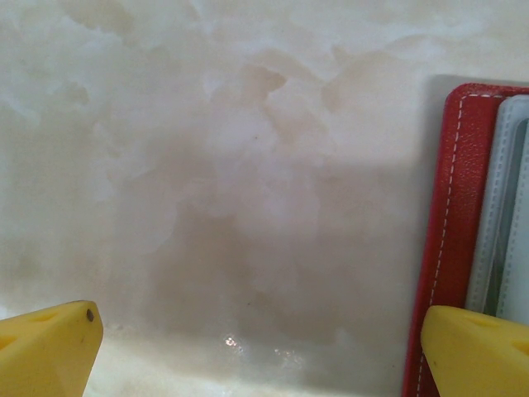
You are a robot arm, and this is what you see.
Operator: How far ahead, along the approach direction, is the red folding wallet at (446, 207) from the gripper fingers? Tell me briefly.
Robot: The red folding wallet at (446, 207) is 1.5 cm ahead.
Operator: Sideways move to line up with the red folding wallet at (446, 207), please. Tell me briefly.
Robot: Approximately 5.4 cm to the right.
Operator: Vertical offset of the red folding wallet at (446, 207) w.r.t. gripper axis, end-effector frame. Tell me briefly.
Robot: 2.9 cm up in the wrist view.
